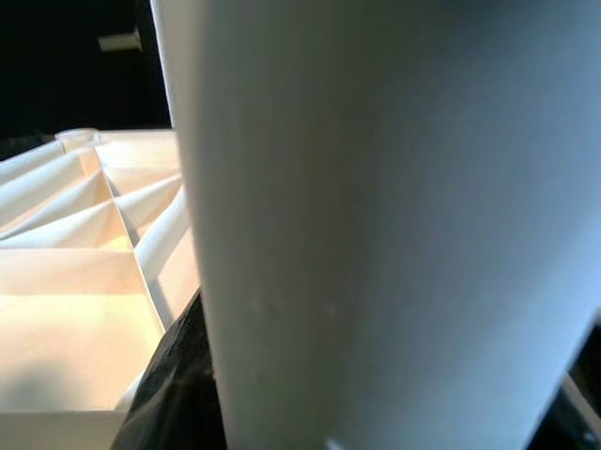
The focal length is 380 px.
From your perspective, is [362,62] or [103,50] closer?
[362,62]

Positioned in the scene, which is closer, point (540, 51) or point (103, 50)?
point (540, 51)

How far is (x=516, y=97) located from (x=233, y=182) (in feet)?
0.127

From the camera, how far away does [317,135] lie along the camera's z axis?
0.156 feet

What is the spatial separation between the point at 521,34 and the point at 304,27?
1.01 inches

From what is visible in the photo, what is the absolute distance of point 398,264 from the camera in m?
0.052

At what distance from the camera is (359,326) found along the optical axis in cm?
5.6

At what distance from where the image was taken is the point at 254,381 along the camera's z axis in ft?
0.210

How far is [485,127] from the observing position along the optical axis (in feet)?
0.153

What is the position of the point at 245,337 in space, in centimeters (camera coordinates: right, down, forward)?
(-1.0, 2.0, 6.2)

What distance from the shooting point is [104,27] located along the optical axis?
772mm

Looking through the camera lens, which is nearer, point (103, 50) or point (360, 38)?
point (360, 38)

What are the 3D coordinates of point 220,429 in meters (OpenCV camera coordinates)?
(-0.015, 0.037, 0.066)

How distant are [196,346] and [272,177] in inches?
1.39

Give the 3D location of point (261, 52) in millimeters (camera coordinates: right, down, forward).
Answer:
(-5, -21, 47)

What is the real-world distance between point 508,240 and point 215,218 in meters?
0.043

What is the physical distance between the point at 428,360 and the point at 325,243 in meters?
0.025

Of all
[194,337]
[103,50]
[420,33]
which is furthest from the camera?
[103,50]

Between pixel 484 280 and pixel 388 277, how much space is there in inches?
0.53

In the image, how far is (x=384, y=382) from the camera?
2.35 inches

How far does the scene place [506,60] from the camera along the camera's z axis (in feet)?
0.148

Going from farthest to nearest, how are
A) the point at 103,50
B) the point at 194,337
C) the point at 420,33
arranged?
the point at 103,50, the point at 194,337, the point at 420,33

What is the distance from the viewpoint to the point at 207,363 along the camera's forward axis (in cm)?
6.5
